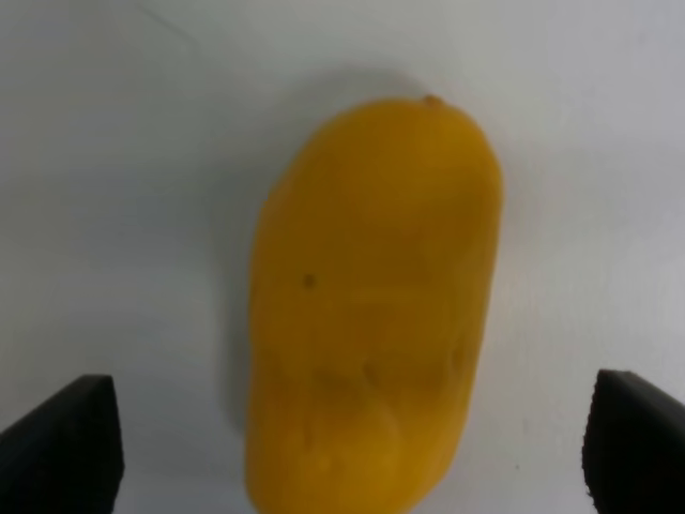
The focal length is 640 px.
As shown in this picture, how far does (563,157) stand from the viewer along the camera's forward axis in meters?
0.167

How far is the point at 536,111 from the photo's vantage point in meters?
0.165

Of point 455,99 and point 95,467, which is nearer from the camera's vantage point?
point 95,467

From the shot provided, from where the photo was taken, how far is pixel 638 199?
0.167 m

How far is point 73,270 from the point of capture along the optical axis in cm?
19.5

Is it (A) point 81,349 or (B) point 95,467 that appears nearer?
(B) point 95,467

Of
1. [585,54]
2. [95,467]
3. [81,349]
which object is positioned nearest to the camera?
[95,467]

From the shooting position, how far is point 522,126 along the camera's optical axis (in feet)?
0.544

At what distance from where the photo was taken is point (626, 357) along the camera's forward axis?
0.572ft

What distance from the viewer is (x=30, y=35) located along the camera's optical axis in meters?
0.178

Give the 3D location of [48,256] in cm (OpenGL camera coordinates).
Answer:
(-8.7, 0.1, -19.5)

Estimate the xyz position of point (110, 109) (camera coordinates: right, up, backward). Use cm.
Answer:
(-6.4, 4.2, -18.1)

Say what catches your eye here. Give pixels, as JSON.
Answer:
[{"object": "mango", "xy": [375, 311]}]

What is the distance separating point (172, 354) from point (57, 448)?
105mm

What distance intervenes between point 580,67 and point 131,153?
12.2cm

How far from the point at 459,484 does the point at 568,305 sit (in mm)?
63

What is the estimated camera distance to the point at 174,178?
0.186 meters

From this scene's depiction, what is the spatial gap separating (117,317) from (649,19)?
0.543 ft
